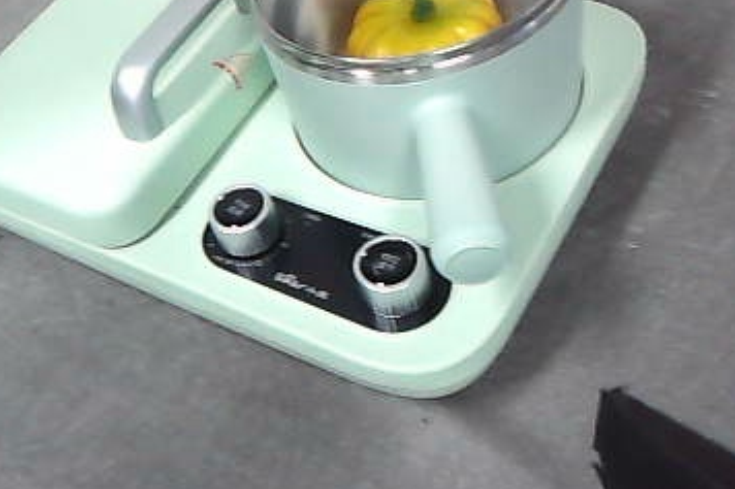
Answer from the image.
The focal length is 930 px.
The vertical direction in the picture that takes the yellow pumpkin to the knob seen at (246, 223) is down.
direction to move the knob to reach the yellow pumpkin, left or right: right
